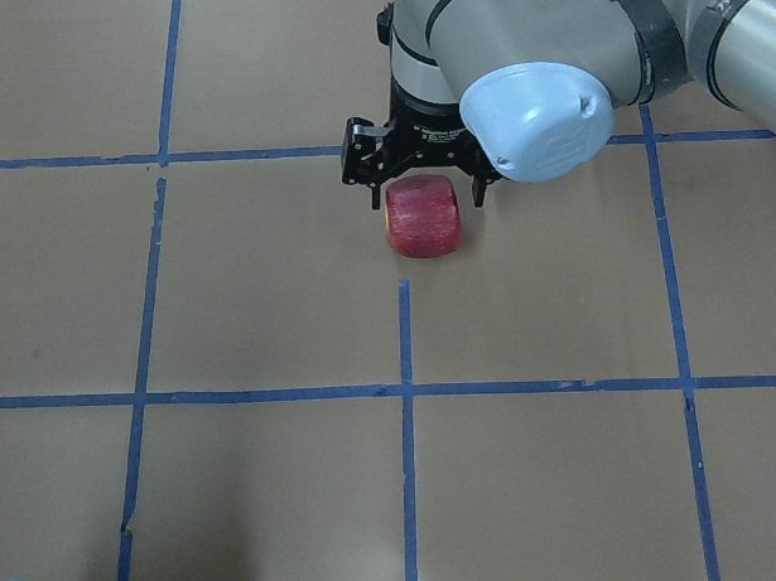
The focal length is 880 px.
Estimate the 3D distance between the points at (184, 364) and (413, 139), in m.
0.32
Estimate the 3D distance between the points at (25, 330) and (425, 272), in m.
0.38
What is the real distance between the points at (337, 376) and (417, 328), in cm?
8.4
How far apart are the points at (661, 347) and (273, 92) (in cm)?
45.4
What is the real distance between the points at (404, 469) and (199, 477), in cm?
17.8
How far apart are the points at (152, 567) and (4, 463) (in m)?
0.16
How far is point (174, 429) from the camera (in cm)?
78.4
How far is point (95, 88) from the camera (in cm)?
93.7
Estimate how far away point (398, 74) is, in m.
0.64
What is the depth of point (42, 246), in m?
0.86
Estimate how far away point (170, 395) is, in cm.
79.6
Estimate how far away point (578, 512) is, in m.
0.74
